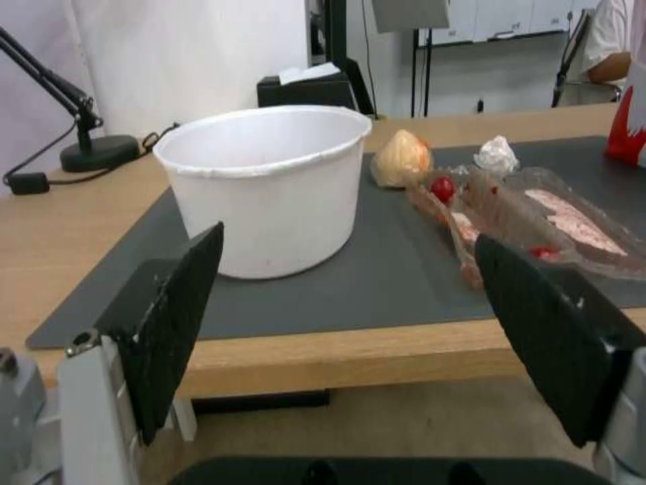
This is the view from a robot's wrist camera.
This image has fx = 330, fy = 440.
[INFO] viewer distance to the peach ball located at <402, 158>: 453 mm
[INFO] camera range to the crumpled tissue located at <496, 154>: 480 mm
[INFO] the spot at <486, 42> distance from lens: 2789 mm
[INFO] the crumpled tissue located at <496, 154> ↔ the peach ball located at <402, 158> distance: 149 mm
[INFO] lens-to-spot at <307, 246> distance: 315 mm
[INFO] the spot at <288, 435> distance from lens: 1106 mm
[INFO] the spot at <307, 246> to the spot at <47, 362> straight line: 224 mm
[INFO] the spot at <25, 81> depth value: 764 mm
